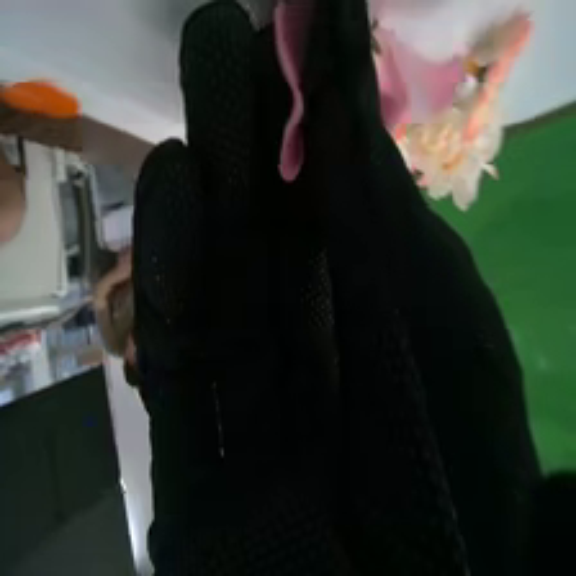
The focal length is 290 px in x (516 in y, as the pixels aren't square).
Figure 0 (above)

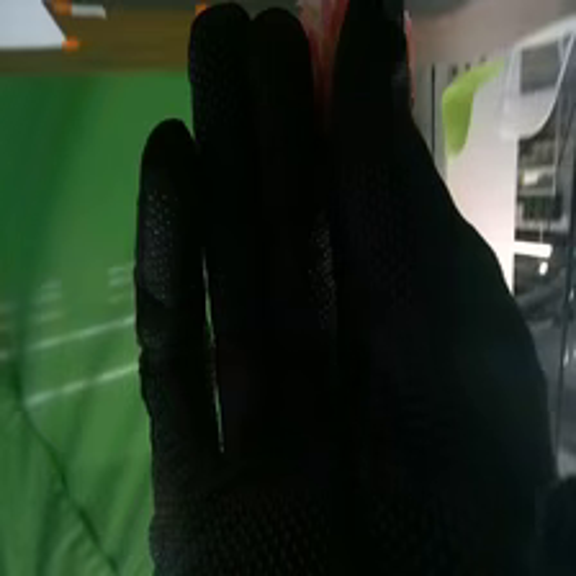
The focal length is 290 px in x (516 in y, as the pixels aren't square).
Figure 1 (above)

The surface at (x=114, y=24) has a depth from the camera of 269 mm.
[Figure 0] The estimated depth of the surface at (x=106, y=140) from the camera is 120 mm.
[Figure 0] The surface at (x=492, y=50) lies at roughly 142 mm from the camera.
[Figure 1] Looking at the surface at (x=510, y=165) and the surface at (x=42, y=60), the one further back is the surface at (x=510, y=165).
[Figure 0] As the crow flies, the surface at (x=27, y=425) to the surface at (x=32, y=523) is 95 mm.
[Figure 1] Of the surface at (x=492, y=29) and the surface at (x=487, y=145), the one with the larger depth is the surface at (x=487, y=145).
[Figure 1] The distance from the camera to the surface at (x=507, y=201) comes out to 2819 mm.
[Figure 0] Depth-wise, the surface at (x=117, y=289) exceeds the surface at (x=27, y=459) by 1707 mm.
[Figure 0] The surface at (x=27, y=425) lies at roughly 513 mm from the camera.
